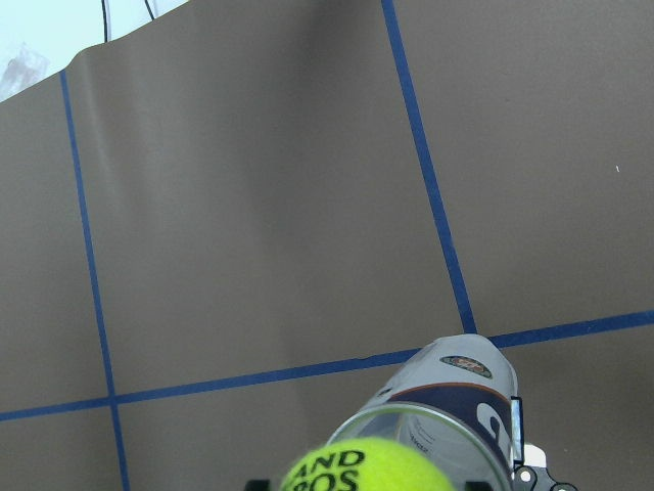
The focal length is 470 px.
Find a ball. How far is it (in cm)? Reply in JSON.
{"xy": [358, 464], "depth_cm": 12.6}
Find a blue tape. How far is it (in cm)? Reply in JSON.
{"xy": [462, 299], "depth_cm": 38.9}
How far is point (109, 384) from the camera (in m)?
0.534
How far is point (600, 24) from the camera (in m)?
0.355
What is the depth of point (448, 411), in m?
0.195
